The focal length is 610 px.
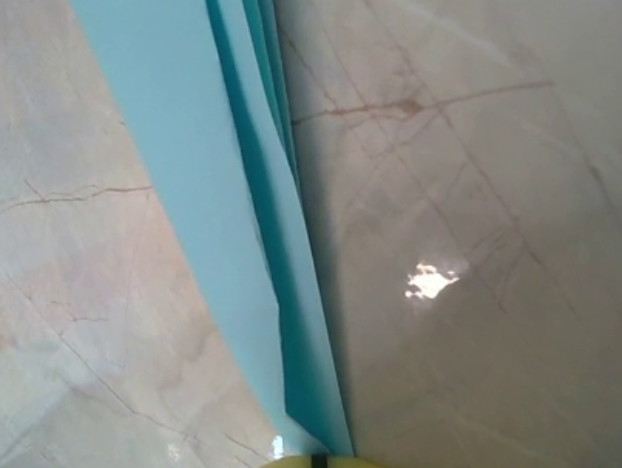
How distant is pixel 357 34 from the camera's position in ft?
0.208

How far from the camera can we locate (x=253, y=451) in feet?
0.353

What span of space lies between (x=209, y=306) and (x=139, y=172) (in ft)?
0.082

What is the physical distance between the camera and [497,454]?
69mm

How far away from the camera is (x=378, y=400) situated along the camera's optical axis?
8.0cm

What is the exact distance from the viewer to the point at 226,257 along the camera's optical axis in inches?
3.55

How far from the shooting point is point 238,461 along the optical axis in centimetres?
11.2

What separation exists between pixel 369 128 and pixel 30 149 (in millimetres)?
88

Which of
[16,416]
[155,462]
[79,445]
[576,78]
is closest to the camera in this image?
[576,78]

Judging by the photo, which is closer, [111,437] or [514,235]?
[514,235]

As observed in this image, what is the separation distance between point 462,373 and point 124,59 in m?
0.065

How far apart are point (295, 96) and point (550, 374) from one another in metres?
0.042

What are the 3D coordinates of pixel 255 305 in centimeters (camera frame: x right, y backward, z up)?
(-0.8, -9.0, -1.1)

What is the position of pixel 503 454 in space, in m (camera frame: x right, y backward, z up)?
(0.022, -0.069, -0.026)

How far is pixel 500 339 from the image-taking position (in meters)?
0.064

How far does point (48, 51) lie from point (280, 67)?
0.057m

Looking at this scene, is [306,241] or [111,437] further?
[111,437]

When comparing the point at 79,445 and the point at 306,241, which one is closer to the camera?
the point at 306,241

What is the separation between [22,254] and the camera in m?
0.150

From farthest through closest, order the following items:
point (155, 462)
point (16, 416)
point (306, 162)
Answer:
point (16, 416) > point (155, 462) > point (306, 162)

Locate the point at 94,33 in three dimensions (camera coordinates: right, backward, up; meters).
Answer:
(-0.033, -0.093, 0.030)

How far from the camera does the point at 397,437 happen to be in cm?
8.0

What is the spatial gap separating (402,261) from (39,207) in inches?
3.74
